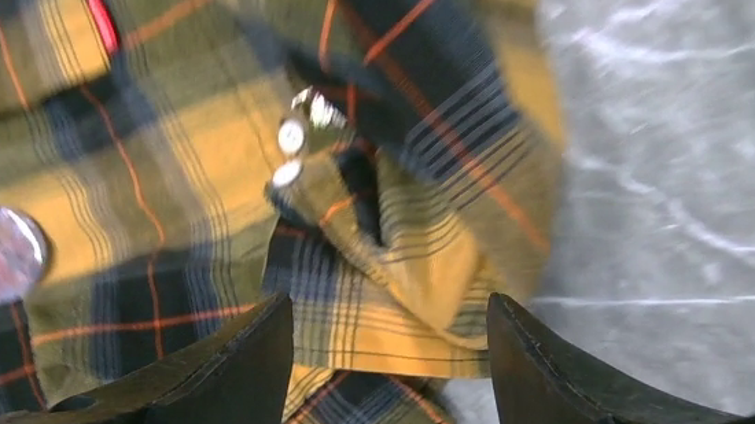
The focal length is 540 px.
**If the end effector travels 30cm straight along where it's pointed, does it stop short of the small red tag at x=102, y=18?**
no

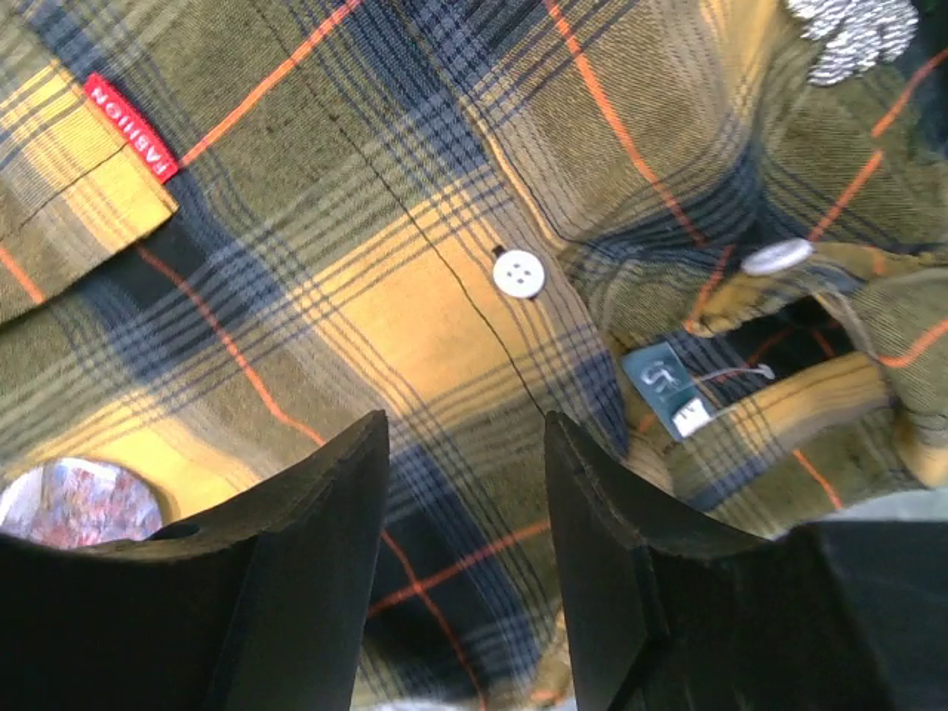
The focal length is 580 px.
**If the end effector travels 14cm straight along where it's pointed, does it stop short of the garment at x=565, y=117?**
no

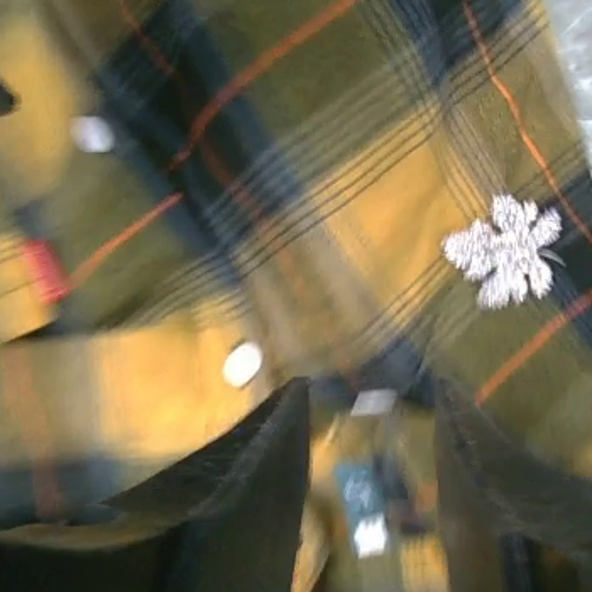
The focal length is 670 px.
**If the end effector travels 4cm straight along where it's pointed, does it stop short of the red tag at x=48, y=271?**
yes

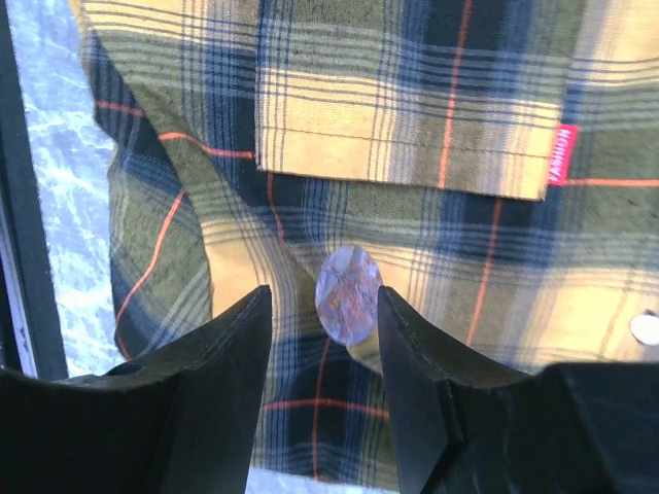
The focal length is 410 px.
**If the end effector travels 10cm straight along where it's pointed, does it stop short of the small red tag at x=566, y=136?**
no

